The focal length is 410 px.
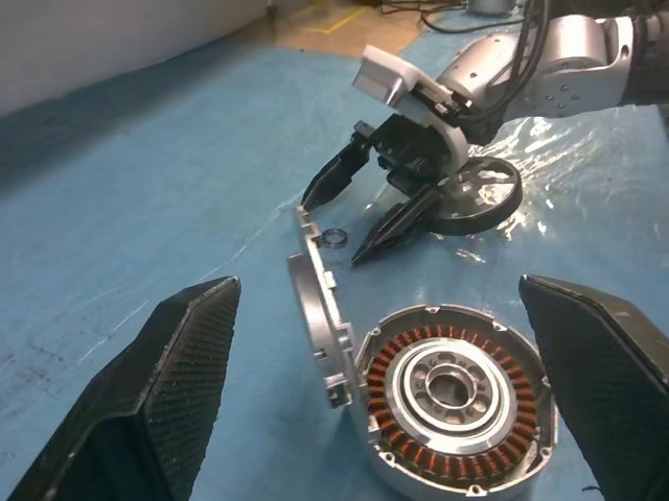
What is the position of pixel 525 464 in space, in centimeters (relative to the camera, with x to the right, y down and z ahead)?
(7.6, 8.6, 16.6)

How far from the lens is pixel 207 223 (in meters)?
0.342

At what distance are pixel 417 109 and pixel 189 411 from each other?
9.79 inches

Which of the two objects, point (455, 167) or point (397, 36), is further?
point (397, 36)

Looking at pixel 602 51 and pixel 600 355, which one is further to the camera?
pixel 602 51

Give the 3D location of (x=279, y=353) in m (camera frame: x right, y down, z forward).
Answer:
(-0.035, 0.059, 0.244)

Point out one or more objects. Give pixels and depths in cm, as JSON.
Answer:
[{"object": "housing", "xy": [313, 304], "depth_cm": 16.5}]

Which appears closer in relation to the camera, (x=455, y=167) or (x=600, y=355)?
(x=600, y=355)

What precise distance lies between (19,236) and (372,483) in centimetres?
35.3

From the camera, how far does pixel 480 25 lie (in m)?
0.739

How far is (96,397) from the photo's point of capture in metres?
0.061

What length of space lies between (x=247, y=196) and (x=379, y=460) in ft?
0.862

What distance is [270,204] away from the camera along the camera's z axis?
1.186 feet

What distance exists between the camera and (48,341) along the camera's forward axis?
0.259 meters

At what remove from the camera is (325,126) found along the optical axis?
469mm

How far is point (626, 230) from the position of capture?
31.7 cm

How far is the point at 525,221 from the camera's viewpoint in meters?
0.329

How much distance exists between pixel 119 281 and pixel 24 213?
16.2 centimetres
